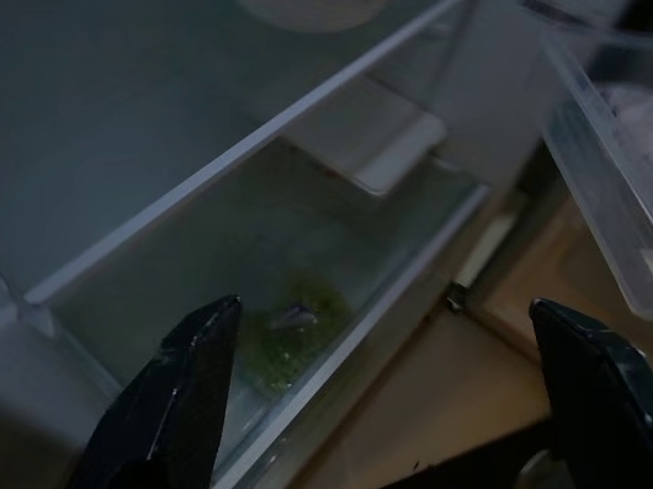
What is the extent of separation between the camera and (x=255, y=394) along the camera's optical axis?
50.6 cm

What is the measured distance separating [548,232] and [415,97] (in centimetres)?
23.0

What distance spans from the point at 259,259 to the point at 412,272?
0.179 m

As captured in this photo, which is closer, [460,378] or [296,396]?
[296,396]

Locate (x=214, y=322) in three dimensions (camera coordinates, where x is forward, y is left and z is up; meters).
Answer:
(0.095, 0.021, -0.015)

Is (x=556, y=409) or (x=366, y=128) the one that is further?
(x=366, y=128)

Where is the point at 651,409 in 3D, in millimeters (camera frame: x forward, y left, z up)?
(70, -47, -24)

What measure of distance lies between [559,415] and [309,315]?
0.483 m

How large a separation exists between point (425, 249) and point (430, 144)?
0.134 metres

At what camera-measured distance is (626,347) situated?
8.3 cm

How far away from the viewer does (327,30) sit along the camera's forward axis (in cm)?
37.6

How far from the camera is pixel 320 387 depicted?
0.482 m

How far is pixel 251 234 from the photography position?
604mm

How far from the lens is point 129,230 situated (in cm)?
25.4

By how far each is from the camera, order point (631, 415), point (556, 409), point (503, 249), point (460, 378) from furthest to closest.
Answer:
point (460, 378) → point (503, 249) → point (556, 409) → point (631, 415)

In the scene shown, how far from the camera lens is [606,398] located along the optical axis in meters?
0.077

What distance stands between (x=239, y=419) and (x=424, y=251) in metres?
0.278

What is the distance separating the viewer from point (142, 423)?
2.80 inches

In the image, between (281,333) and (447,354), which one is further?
(447,354)

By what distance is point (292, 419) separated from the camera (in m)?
0.468

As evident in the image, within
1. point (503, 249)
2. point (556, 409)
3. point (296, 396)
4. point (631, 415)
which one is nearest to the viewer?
point (631, 415)

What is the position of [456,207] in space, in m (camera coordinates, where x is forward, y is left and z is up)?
(0.653, -0.171, 0.048)

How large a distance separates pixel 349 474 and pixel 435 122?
21.84 inches
